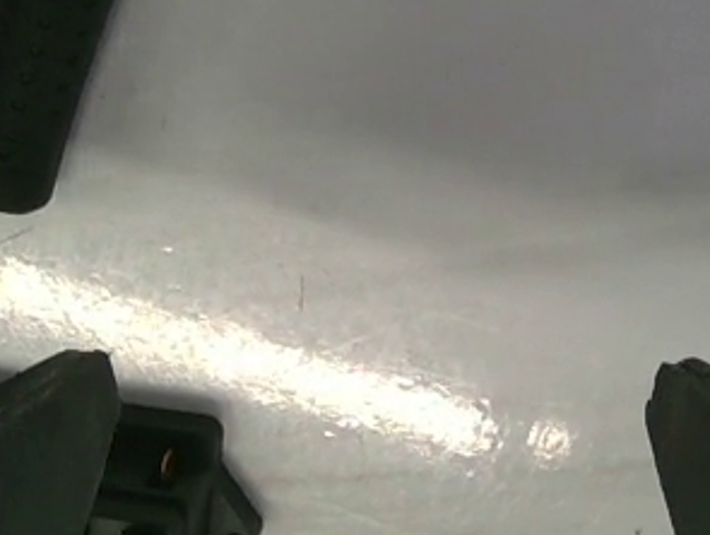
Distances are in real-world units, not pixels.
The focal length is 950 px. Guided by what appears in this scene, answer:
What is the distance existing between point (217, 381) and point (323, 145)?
5.6 centimetres

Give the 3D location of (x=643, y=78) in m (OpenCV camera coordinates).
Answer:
(0.053, -0.035, 0.170)

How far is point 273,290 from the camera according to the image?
0.192 m

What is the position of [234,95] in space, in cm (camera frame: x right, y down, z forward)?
(-2.2, -3.2, 17.9)

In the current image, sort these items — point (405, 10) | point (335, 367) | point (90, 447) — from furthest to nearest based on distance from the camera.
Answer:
point (335, 367), point (405, 10), point (90, 447)

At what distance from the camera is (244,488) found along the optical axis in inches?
8.27

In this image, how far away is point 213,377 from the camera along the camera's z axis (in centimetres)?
20.1

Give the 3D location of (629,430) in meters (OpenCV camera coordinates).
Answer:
(0.058, 0.034, 0.197)

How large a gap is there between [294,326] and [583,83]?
2.94 inches

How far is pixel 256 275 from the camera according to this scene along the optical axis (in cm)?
19.2

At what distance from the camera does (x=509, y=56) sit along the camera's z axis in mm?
171

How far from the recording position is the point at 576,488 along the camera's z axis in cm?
20.3

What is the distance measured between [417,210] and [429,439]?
5.1cm

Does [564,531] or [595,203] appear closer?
[595,203]

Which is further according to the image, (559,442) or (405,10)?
(559,442)

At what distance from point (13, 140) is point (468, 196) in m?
0.084

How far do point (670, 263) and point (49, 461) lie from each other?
0.393 feet

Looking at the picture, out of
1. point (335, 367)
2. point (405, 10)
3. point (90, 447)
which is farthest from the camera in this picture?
point (335, 367)

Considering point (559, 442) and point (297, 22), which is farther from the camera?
point (559, 442)

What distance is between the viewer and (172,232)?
7.47 inches

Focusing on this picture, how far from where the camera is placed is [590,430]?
0.197 m

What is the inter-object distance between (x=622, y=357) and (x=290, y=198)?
0.074 metres

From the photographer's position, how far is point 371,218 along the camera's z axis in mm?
185
